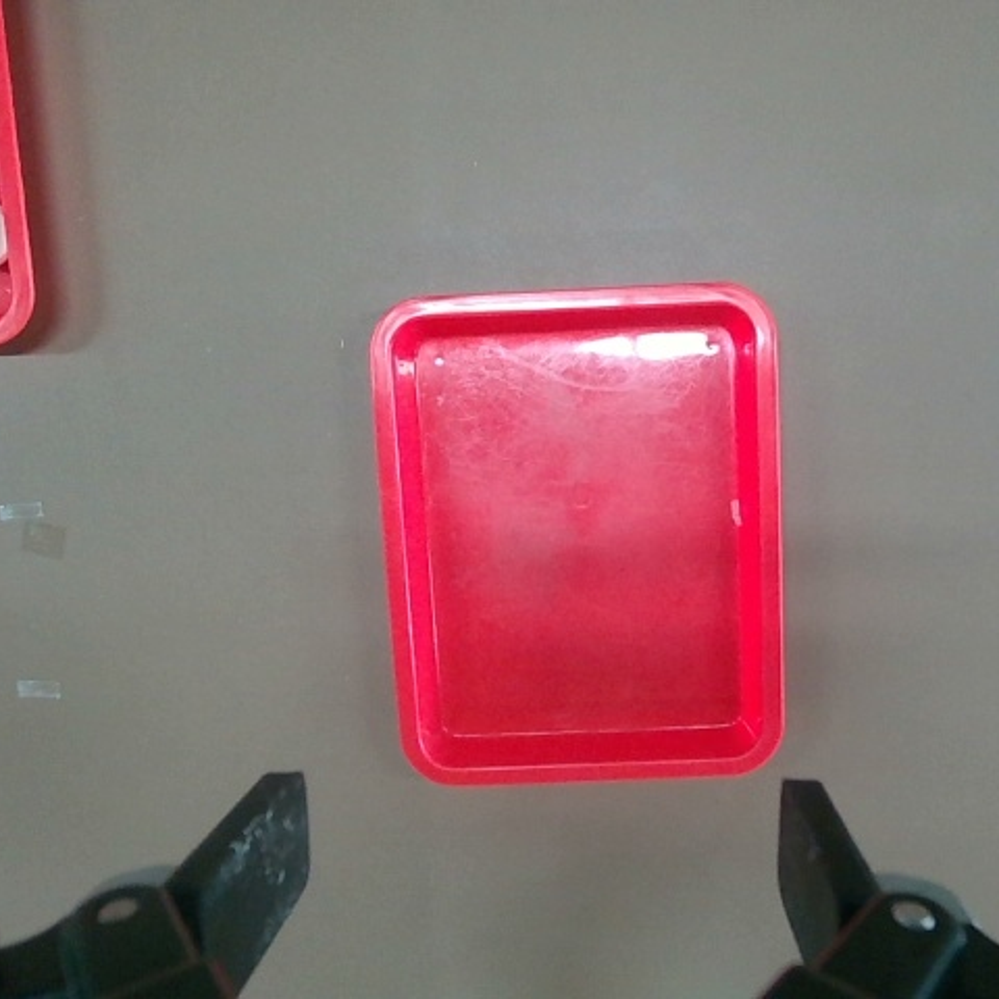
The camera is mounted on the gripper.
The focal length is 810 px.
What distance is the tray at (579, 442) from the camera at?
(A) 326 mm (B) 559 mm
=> (B) 559 mm
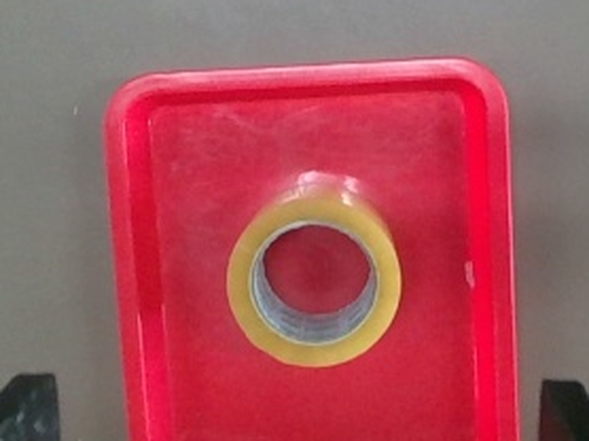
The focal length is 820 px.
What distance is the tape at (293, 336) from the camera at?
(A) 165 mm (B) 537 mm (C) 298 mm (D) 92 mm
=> (B) 537 mm
